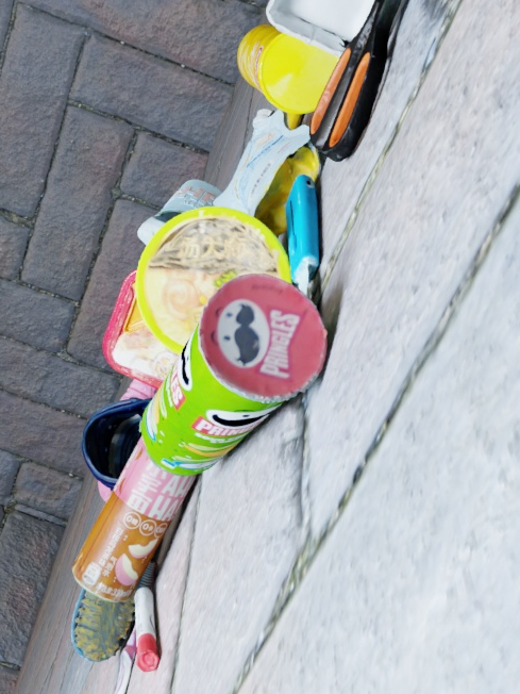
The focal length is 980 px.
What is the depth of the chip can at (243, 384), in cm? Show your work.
Edge pixels: (300, 292), (161, 467)
Actual size across the view ≈ 14.4 cm
Apparent size = √((300 - 161)² + (467 - 292)²) = 223 px
Depth = focal length · actual size / apparent size = 980 · 14.4 / 223 = 63.3 cm
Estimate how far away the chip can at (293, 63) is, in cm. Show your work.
Edge pixels: (237, 50), (324, 90)
Actual size across the view ≈ 9.1 cm
Apparent size = √((324 - 237)² + (90 - 50)²) = 96 px
Depth = focal length · actual size / apparent size = 980 · 9.1 / 96 = 92.9 cm
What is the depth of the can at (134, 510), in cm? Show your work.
Edge pixels: (162, 468), (93, 594)
Actual size across the view ≈ 12.3 cm
Apparent size = √((162 - 93)² + (594 - 468)²) = 144 px
Depth = focal length · actual size / apparent size = 980 · 12.3 / 144 = 83.7 cm
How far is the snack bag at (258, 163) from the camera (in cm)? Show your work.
Edge pixels: (281, 111), (234, 209)
Actual size across the view ≈ 9.5 cm
Apparent size = √((281 - 234)² + (209 - 111)²) = 109 px
Depth = focal length · actual size / apparent size = 980 · 9.5 / 109 = 85.4 cm
